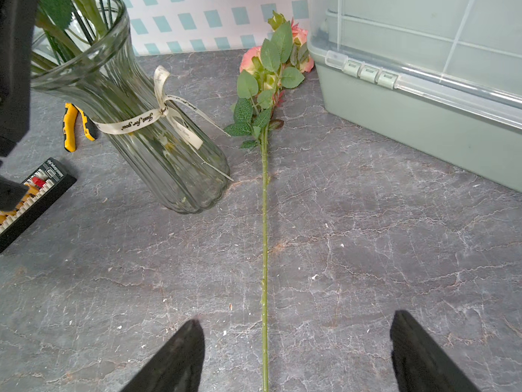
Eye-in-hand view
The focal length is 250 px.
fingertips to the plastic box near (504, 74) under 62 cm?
yes

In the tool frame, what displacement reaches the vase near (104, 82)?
14.9 cm to the left, then 7.3 cm up, then 14.9 cm forward

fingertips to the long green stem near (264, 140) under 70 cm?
yes

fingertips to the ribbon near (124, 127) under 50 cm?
yes

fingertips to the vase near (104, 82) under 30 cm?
yes

